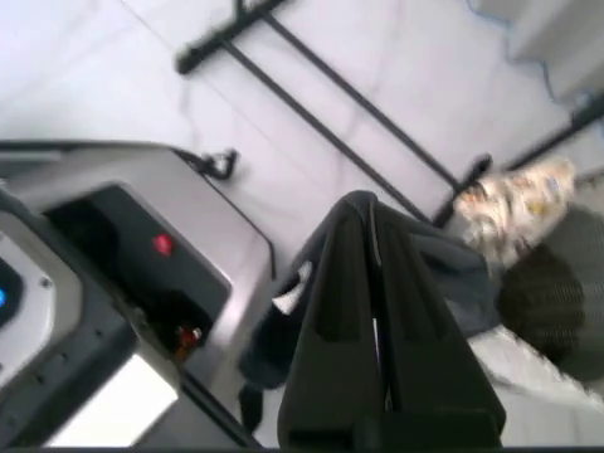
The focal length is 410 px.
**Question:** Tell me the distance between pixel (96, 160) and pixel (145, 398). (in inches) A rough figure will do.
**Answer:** My estimate is 18in.

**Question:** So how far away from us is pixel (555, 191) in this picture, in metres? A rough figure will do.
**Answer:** Its depth is about 0.45m.

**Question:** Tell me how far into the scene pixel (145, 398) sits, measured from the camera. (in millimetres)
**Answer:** 337mm or so.

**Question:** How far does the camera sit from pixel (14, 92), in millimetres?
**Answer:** About 934mm.

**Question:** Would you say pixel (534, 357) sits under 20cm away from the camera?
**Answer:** No.

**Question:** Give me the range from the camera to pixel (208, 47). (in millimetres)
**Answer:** Roughly 1008mm.

